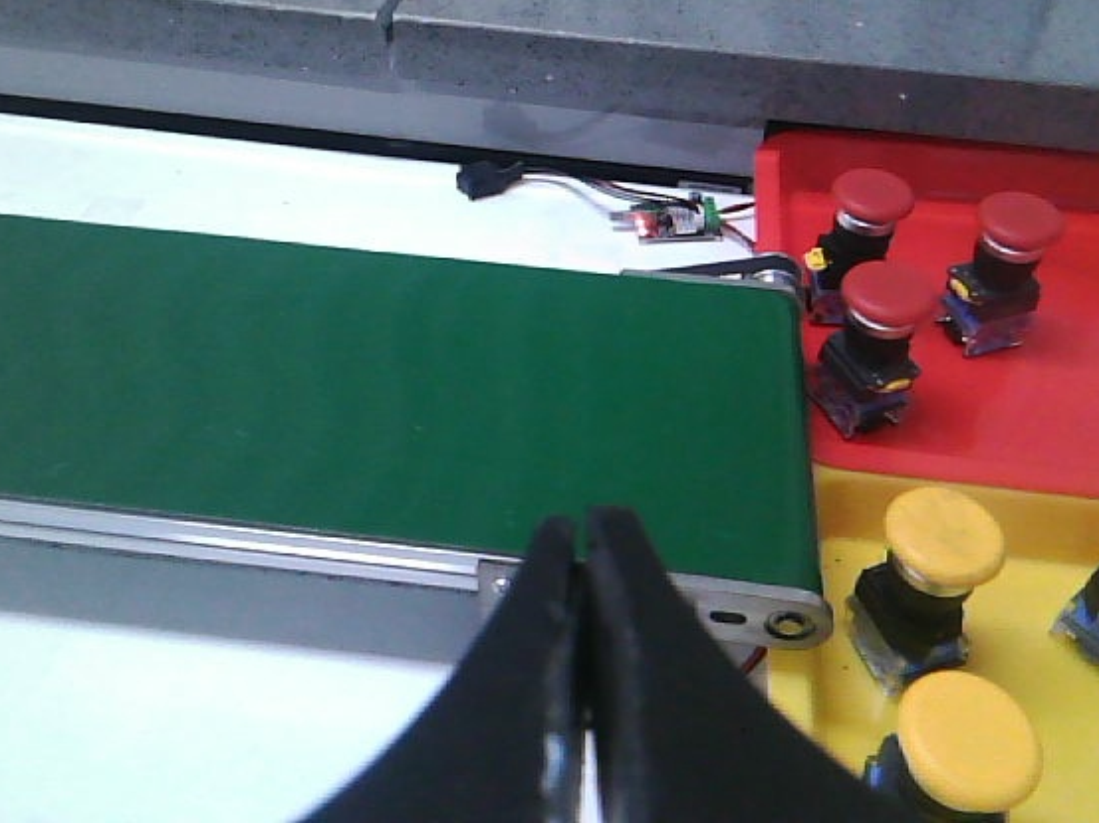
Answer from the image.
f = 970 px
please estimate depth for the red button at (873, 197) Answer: 0.452 m.
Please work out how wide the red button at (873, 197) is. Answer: 0.036 m.
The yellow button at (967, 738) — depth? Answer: 0.263 m.
